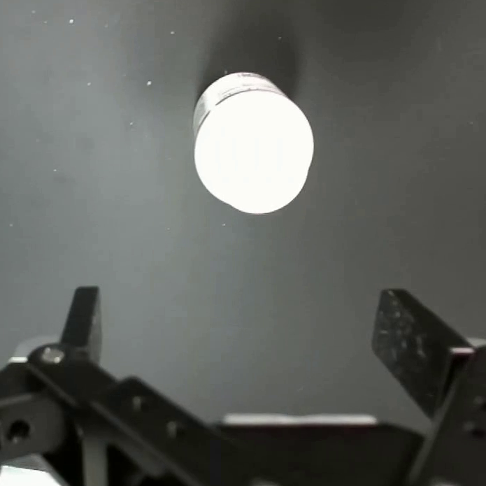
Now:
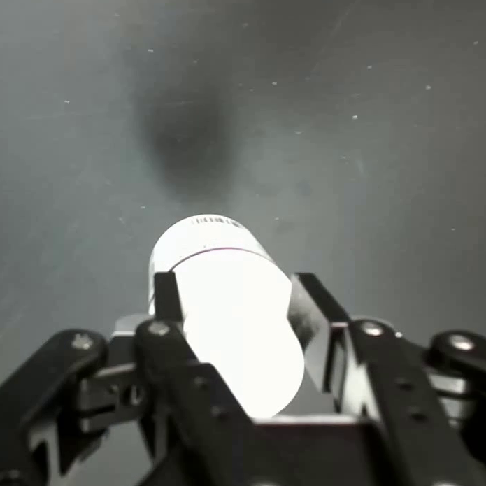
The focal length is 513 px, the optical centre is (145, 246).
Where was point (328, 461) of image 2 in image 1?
on the gripper
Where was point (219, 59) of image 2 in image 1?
out of view
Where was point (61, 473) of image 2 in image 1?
on the gripper
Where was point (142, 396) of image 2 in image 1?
on the gripper
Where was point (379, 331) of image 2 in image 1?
on the gripper
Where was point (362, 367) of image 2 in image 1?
on the gripper
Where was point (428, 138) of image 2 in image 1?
hidden
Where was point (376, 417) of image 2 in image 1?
on the gripper
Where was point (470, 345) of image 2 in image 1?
on the gripper
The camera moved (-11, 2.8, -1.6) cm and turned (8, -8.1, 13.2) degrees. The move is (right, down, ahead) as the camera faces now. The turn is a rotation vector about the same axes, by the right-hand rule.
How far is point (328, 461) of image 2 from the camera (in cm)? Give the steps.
In image 1: it moves with the camera, so can't triangulate
Depth by eye ≈ 8.6 cm
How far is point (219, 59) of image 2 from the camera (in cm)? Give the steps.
In image 1: out of view, so can't triangulate
Depth by eye ≈ 33.2 cm
